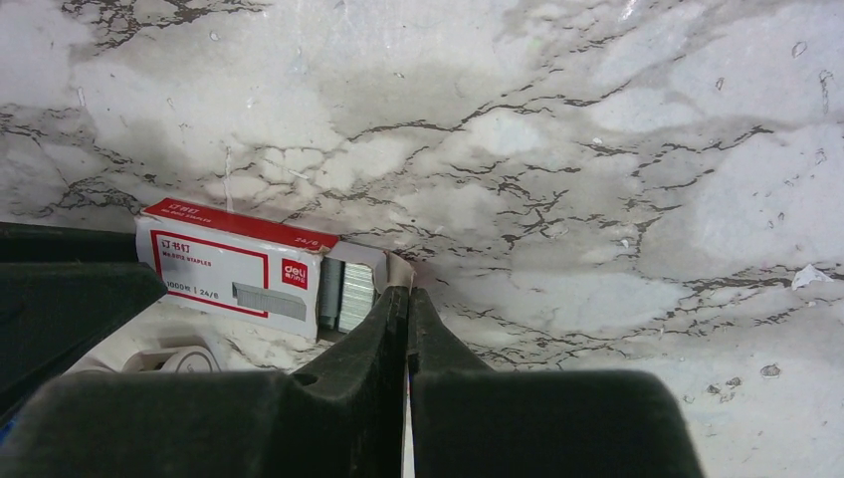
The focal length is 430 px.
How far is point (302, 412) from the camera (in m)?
0.041
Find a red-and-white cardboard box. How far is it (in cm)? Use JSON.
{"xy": [221, 254], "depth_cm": 14.9}
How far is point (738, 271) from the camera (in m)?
0.138
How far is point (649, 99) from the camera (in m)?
0.122
